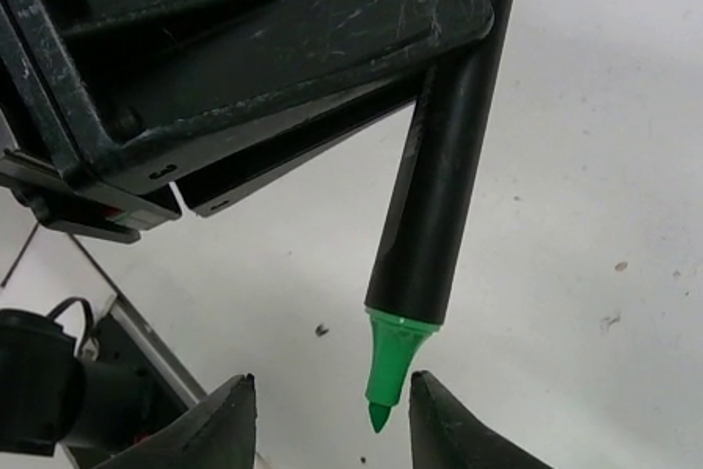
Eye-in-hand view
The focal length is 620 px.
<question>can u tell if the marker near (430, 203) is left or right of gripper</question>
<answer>right</answer>
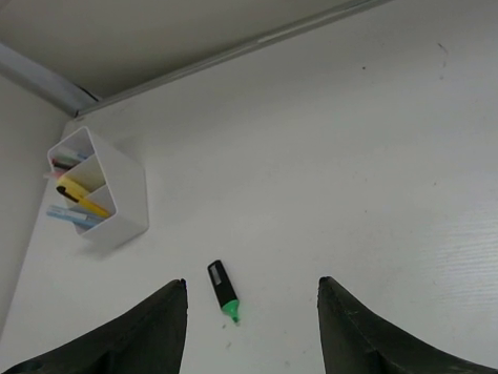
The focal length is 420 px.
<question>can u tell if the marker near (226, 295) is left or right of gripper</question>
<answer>left</answer>
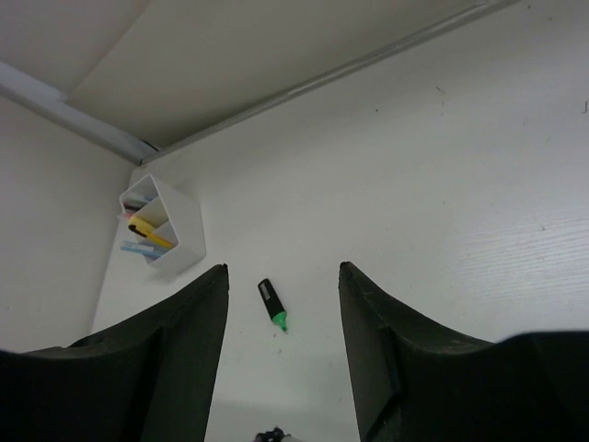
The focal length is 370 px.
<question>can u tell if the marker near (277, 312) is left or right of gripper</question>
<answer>left</answer>
